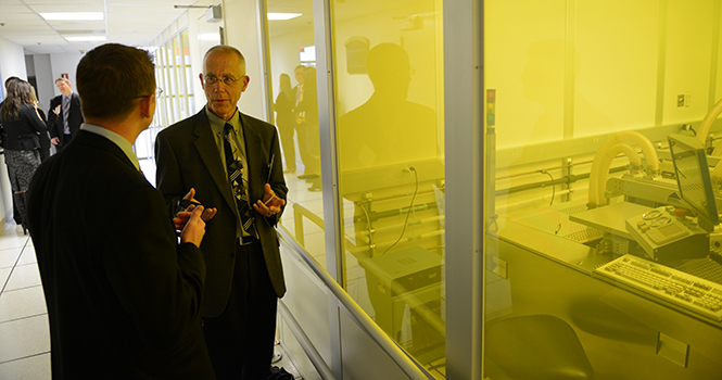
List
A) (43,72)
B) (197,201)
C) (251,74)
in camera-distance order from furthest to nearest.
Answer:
(43,72), (251,74), (197,201)

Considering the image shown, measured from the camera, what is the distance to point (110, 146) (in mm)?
1244

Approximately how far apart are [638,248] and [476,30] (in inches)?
25.2

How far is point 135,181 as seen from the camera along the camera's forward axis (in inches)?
47.4

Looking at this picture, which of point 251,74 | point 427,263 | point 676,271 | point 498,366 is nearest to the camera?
point 676,271

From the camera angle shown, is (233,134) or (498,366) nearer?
(498,366)

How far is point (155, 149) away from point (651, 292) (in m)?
1.95

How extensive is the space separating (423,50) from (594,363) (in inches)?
39.1

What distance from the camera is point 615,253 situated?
1.16m

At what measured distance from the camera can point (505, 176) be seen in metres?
1.27

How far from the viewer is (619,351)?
1184mm

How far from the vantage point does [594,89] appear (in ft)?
4.22

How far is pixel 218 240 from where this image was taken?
81.4 inches

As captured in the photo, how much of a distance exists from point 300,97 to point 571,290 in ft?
5.94

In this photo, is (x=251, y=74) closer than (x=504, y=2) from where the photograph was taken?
No

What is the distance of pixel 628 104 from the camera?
1301 millimetres

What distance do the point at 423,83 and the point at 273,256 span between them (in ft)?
3.76

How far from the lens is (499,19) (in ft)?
3.90

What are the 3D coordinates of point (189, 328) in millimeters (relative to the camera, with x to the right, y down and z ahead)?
(-490, 396, 1370)

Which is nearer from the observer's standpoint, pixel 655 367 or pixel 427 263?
pixel 655 367

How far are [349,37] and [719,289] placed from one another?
1.49 m

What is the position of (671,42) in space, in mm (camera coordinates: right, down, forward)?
(891, -422, 1376)

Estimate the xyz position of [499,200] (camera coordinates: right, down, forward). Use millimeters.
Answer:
(370, 27, 1277)
